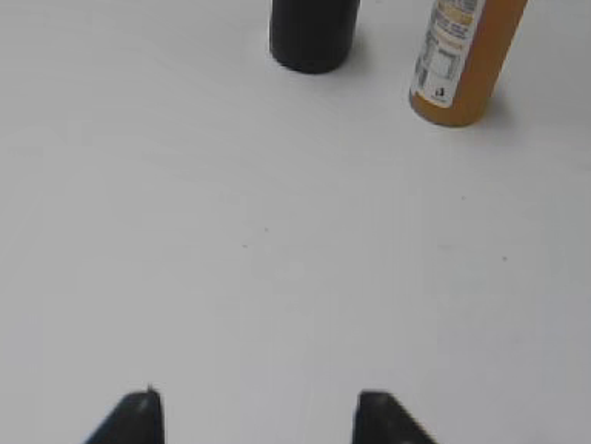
1. Of the spot at column 437, row 97 and the spot at column 388, row 14, which lies nearer to the camera? Tell me briefly.
Going with the spot at column 437, row 97.
2. Who's farther from the camera here, the spot at column 51, row 384 or the spot at column 411, row 167? Tell me briefly.
The spot at column 411, row 167 is further away.
3. Tell me which of the spot at column 40, row 384 and the spot at column 120, row 433 sits nearer to the lens. Tell me briefly.
The spot at column 120, row 433, it seems.
4. Using depth, how far is the spot at column 388, row 14 from the spot at column 437, row 97 in inches? Tell me briefly.
5.1 inches or so.
5. What is the distance between the camera and the spot at column 328, row 306 in inches? Tell me briefly.
The camera is 16.5 inches from the spot at column 328, row 306.
6. Report the point-to-point distance between the spot at column 51, row 384 and the spot at column 411, row 167. Answer in inches. Tell me briefly.
Approximately 10.4 inches.
